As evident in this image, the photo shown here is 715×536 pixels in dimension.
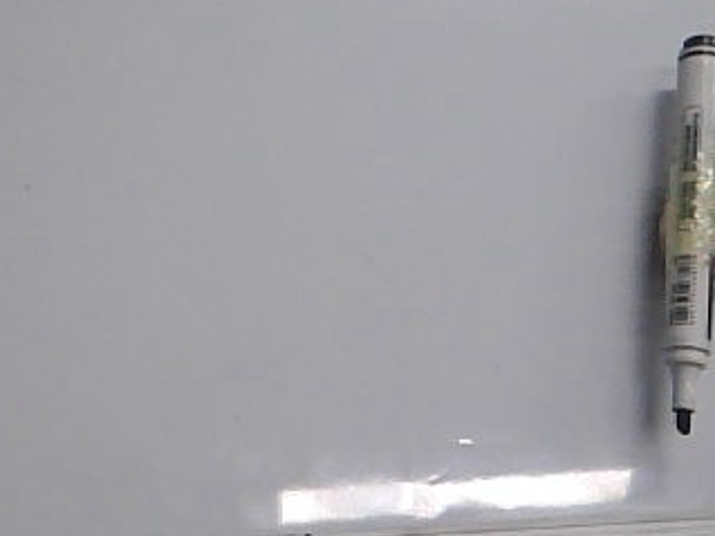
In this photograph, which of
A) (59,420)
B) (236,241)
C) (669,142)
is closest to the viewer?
(59,420)

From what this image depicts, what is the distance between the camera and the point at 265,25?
388mm

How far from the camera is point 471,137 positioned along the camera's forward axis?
0.384 metres

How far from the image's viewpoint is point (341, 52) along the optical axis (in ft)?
1.273

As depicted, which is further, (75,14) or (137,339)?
(75,14)

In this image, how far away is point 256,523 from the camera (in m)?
0.340

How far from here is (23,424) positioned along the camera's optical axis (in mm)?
340

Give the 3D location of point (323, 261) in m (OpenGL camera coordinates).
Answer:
(-0.011, 0.002, -0.366)

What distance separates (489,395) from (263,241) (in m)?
0.090

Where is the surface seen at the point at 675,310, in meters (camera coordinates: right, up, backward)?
(0.101, -0.014, -0.352)

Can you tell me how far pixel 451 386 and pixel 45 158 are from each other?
153 mm

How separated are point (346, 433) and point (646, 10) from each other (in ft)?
0.619

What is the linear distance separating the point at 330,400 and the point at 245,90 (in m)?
0.110

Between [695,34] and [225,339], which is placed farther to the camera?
[695,34]

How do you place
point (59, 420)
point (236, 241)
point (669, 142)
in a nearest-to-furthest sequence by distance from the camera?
point (59, 420)
point (236, 241)
point (669, 142)

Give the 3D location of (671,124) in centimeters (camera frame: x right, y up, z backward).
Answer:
(11.0, 5.0, -39.2)

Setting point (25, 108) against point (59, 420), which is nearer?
point (59, 420)

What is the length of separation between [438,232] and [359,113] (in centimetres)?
5.0

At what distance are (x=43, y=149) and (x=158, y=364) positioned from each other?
0.269 ft

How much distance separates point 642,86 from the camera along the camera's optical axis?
396 mm

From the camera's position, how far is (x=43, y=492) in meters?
0.335

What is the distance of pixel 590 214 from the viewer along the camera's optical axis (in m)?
0.381

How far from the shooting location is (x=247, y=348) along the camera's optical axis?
1.164 feet
